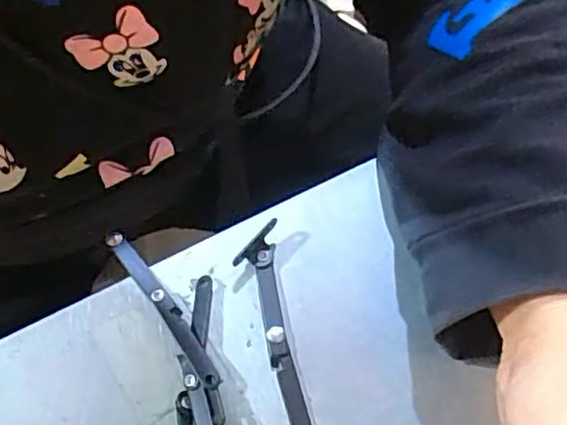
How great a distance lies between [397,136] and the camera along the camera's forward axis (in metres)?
0.335

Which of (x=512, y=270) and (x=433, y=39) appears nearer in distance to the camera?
(x=512, y=270)

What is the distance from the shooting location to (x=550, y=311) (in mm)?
231

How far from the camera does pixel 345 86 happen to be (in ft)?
1.775

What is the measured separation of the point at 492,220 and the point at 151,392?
0.160m

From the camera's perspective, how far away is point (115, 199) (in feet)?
1.438

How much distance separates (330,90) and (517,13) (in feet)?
0.836

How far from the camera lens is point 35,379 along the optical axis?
289 millimetres

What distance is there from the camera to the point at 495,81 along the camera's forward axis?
0.289 meters

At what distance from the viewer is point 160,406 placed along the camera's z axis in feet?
0.957

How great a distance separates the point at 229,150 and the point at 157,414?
22.7 cm

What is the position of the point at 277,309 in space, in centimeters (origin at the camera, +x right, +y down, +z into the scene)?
(-0.3, 4.5, 31.2)

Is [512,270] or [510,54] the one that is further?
[510,54]

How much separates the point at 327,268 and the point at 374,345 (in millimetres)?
41

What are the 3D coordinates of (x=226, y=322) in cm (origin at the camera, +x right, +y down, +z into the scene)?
(-2.7, 5.1, 30.9)

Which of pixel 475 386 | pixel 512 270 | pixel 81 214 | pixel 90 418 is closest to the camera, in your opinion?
pixel 512 270

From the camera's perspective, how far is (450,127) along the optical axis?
298mm

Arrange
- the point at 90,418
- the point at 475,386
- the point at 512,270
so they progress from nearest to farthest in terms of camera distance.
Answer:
the point at 512,270 < the point at 90,418 < the point at 475,386

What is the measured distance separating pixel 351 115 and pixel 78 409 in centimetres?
33.3

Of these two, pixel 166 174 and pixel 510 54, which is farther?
pixel 166 174

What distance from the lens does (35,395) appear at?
287 mm

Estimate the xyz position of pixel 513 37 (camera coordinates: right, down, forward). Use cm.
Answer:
(9.4, -7.2, 29.3)

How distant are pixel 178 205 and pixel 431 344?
0.756 feet
